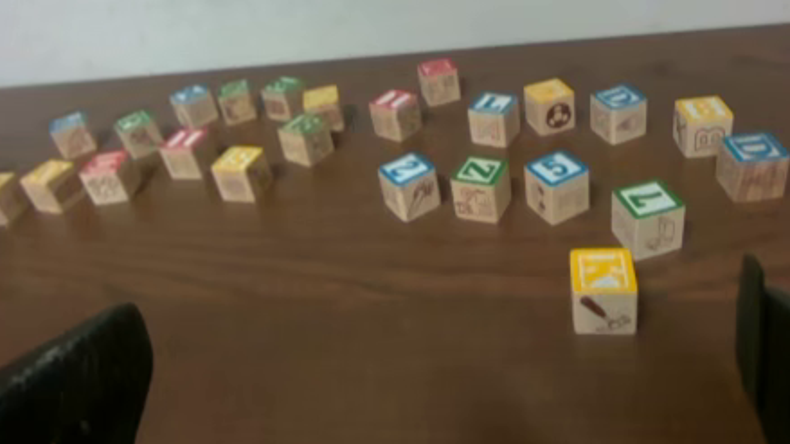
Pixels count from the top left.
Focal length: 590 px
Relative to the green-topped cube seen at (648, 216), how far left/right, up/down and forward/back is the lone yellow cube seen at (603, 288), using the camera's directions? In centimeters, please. 3.6 cm left, then 2.9 cm down, then 3.8 cm back
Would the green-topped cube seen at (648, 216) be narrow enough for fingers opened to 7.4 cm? yes
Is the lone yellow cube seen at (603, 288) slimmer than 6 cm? yes
